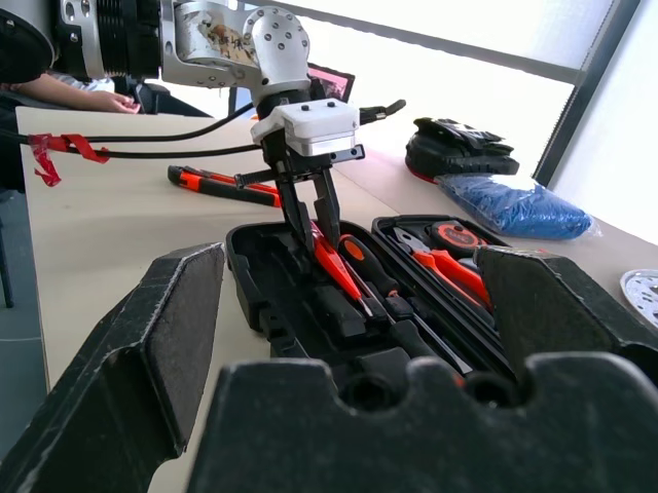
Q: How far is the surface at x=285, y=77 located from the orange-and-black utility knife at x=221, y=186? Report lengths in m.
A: 0.194 m
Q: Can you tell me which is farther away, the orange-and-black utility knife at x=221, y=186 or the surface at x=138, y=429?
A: the orange-and-black utility knife at x=221, y=186
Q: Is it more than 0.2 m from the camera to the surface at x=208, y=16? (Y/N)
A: Y
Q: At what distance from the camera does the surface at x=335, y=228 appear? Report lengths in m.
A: 0.343 m
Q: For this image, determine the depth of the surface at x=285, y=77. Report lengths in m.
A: 0.301 m
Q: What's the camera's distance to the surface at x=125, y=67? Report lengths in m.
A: 0.287 m
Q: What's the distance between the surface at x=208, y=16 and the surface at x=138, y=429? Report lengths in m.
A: 0.294 m
